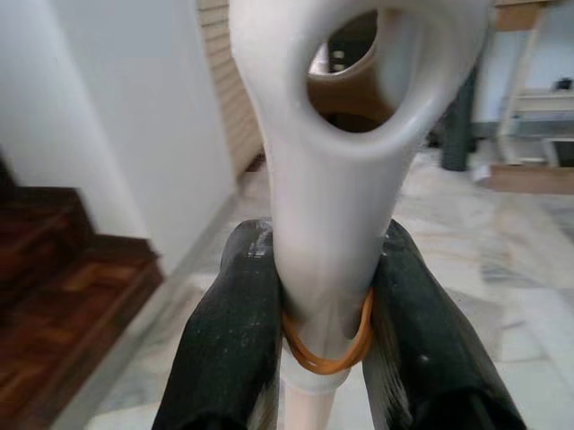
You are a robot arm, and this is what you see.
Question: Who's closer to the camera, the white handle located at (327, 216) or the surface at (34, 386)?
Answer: The white handle located at (327, 216).

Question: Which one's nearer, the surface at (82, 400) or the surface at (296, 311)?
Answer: The surface at (296, 311).

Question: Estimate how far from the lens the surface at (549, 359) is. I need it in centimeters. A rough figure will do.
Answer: 88 centimetres.

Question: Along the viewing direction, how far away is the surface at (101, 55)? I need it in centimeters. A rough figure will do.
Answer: 89 centimetres.

